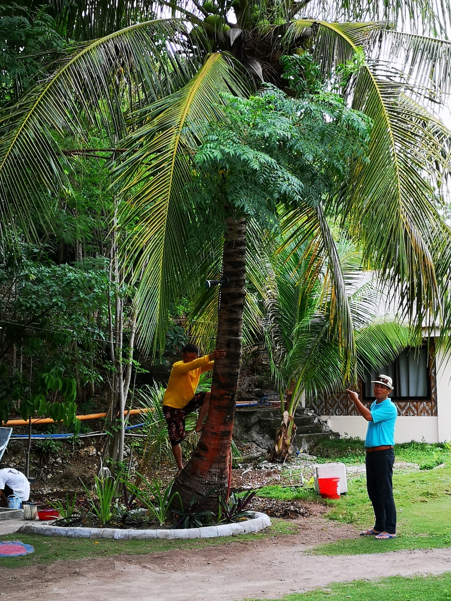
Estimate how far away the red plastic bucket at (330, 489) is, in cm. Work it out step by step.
Opposite edges: (319, 488), (339, 488)
Actual size ~ 28.9 cm
Size in pixels = 339 - 319 = 20 px
Focal length ~ 610 px
Distance from the camera = focal length * actual size / size in pixels = 610 * 28.9 / 20 = 881.5 cm
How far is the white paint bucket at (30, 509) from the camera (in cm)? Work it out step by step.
Opposite edges: (29, 501), (29, 519)
Actual size ~ 22.3 cm
Size in pixels = 519 - 501 = 18 px
Distance from the camera = focal length * actual size / size in pixels = 610 * 22.3 / 18 = 755.7 cm
